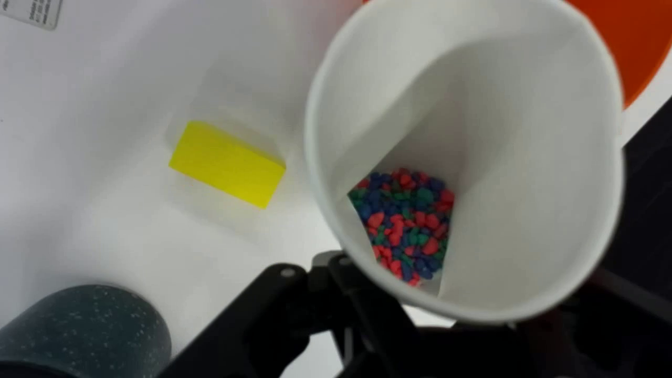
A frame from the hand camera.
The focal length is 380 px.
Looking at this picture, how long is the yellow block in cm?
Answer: Looks like 5.8 centimetres.
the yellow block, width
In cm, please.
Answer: That'd be about 3.0 centimetres.
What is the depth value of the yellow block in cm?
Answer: I'd estimate 21.5 centimetres.
